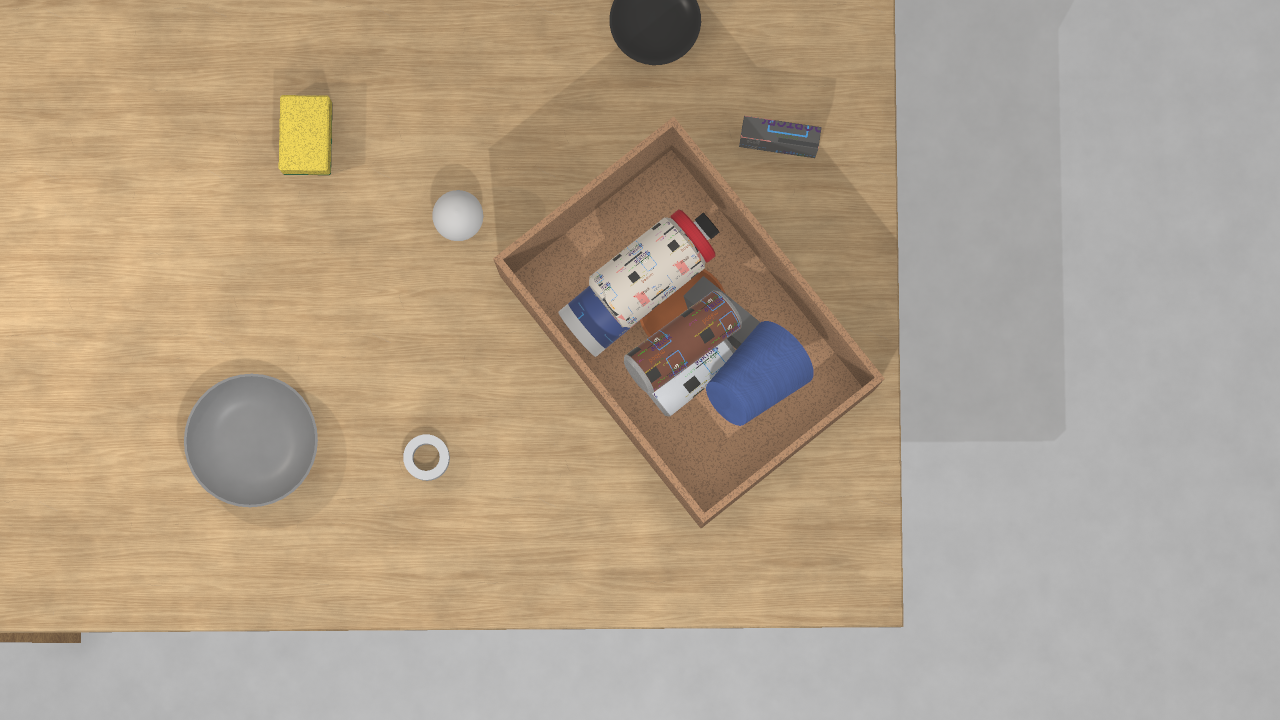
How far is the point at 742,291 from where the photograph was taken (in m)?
3.677

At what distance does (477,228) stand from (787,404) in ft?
1.370

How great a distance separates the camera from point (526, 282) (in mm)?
3678

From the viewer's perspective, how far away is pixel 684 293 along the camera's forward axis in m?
3.673

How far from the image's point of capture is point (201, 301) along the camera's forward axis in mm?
3680

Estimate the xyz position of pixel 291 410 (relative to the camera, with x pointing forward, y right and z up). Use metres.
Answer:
(3.656, -0.408, -0.059)

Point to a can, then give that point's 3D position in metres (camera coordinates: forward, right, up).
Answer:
(682, 341), at (3.493, 0.048, 0.021)

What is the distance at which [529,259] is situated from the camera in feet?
12.027

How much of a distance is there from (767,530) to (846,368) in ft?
0.695

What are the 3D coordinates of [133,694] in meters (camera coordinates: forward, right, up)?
(4.427, -0.718, -0.474)

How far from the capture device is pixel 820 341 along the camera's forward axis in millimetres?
3671

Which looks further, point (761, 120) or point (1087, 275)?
point (1087, 275)

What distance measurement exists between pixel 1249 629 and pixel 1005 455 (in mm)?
424

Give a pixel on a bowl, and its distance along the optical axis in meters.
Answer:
(655, 28), 3.705 meters

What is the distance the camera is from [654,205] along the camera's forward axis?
368.6cm

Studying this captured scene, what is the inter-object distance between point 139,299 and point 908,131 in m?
1.301

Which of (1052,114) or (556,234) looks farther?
(1052,114)

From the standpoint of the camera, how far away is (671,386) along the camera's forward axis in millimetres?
3553
